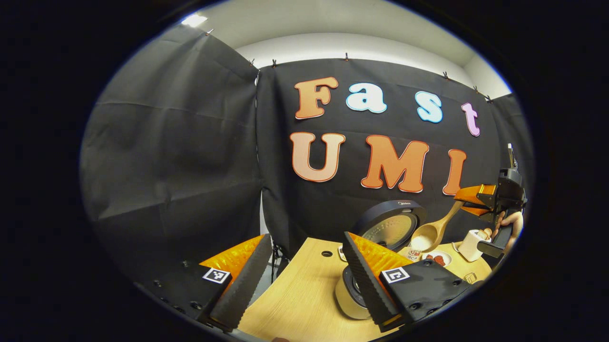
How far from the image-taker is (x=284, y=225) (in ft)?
3.435

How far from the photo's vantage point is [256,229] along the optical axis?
3.204ft

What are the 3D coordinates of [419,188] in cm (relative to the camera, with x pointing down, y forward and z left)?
(9.7, 66.5, -62.8)

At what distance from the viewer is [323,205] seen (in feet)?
2.894

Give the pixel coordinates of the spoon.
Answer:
[435, 230]

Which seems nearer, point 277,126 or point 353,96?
point 353,96

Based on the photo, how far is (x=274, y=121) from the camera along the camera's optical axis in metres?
0.924

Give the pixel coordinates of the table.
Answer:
[295, 304]

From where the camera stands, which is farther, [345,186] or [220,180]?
[345,186]

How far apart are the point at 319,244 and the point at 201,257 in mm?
655

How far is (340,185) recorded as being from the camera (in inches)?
32.13

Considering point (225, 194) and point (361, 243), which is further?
point (225, 194)

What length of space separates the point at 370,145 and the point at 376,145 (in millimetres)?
31

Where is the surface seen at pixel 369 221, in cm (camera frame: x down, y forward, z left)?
(12.4, 30.6, -14.5)

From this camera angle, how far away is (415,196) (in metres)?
0.676

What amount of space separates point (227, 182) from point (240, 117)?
43.7cm

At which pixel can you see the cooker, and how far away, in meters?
(387, 225), 0.330 meters

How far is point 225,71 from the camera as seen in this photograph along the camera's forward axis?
577mm

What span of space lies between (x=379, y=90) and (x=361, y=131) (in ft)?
1.056

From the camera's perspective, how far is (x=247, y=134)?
0.862m
